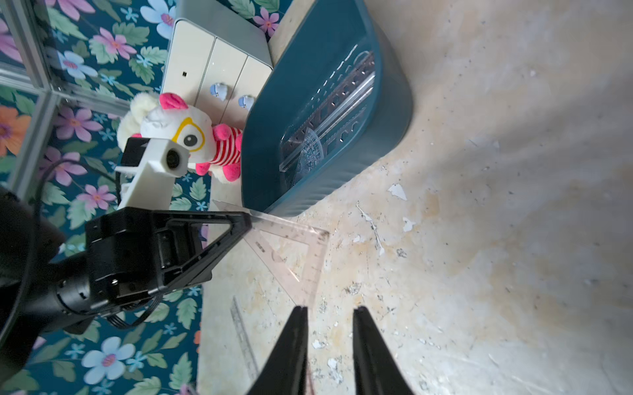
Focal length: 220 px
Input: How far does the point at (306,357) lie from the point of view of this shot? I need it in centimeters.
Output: 9.4
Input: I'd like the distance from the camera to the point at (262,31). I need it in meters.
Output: 0.504
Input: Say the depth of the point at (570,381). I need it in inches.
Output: 4.4
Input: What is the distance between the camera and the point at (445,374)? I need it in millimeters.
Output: 153
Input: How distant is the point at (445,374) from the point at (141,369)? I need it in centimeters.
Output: 79.0
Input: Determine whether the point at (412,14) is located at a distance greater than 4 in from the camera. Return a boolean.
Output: True
